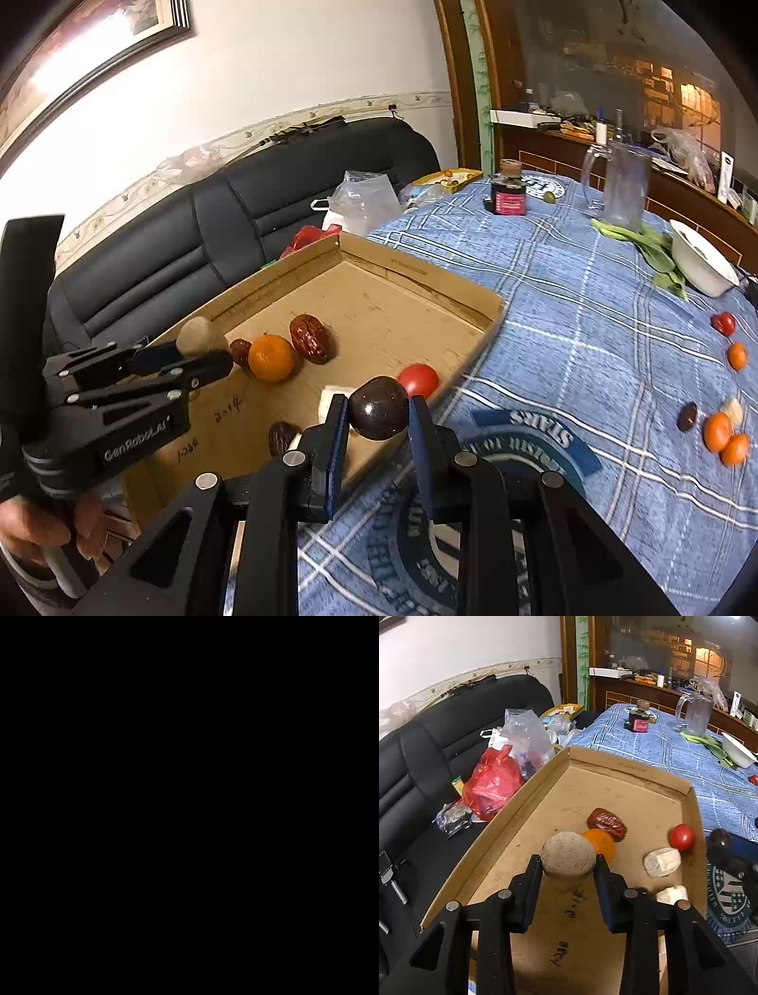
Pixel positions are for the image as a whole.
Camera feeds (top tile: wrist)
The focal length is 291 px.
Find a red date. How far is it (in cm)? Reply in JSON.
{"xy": [310, 339], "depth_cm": 21.5}
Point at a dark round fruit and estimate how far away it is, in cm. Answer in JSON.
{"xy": [379, 413], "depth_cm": 11.0}
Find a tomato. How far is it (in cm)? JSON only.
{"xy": [420, 379], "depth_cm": 17.7}
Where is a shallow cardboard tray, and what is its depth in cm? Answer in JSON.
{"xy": [426, 280], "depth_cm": 25.7}
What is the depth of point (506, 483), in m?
0.07
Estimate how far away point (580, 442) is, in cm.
14.9
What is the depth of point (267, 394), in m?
0.21
